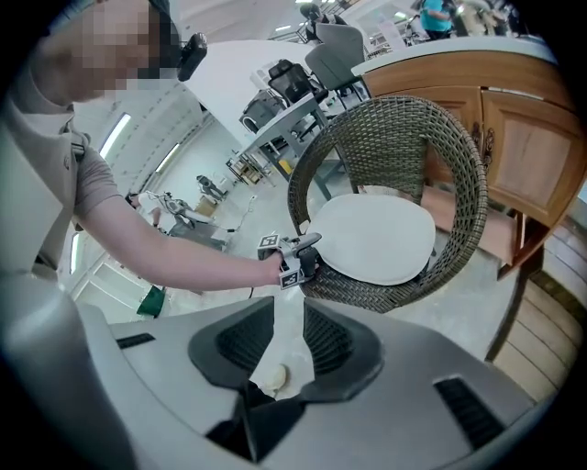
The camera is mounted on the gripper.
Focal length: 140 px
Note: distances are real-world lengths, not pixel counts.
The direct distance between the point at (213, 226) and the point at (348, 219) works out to 212 centimetres.
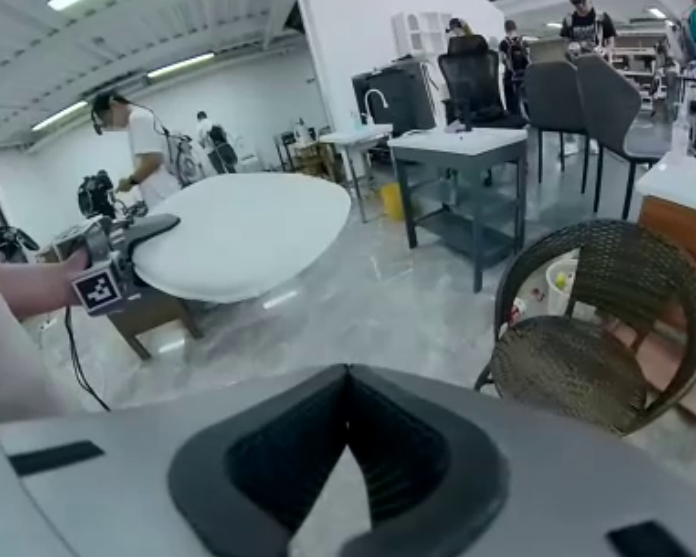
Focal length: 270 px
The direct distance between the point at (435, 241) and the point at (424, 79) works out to 178 centimetres.
